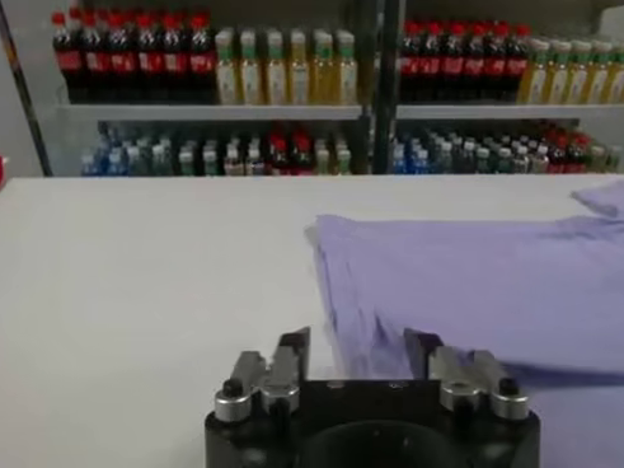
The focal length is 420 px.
| the surface at column 282, row 249 camera depth | 40.2 centimeters. |
| the surface at column 540, row 394 camera depth | 24.8 centimeters. |
| the surface at column 558, row 205 camera depth | 49.8 centimeters. |
| the surface at column 210, row 340 camera depth | 29.8 centimeters. |
